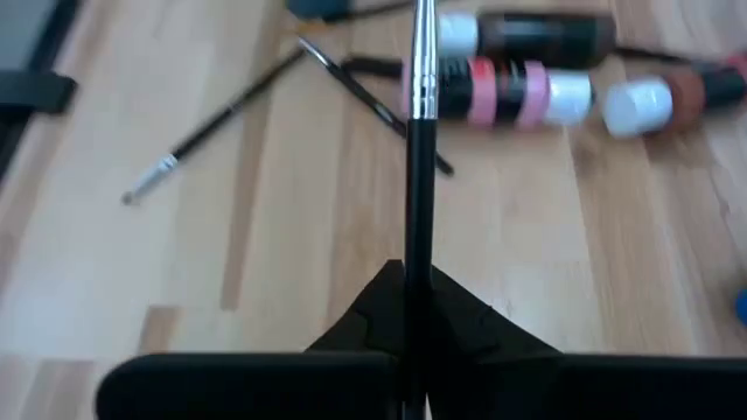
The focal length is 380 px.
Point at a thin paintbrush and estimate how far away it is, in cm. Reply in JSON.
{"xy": [341, 75], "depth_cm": 23.4}
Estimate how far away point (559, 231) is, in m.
0.199
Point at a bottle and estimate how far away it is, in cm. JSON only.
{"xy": [655, 105], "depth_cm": 19.8}
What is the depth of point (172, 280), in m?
0.189
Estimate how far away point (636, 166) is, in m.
0.214
